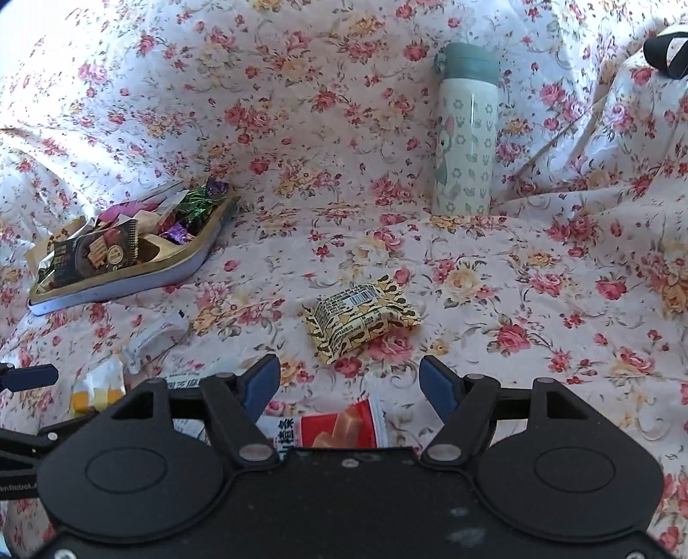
Looking at this photo directly, which side of the picture is the gold-rimmed tin @ x=129, y=280 on, right or left?

left

If a level laser beam moves downward across the image from its top, which of the pale green bottle @ x=467, y=133 or the yellow-and-black packet @ x=361, y=318 does it cross first?

the pale green bottle

Drag the pale green bottle @ x=467, y=133 horizontally toward the nearest side edge of the frame. Which of its sides is at the back, right or left?

left

If the red packet @ x=336, y=426 and the pale green bottle @ x=467, y=133 got mixed up and traded places, where would the pale green bottle @ x=467, y=133 sit relative to the red packet @ x=336, y=426 afterward, left or right?

left

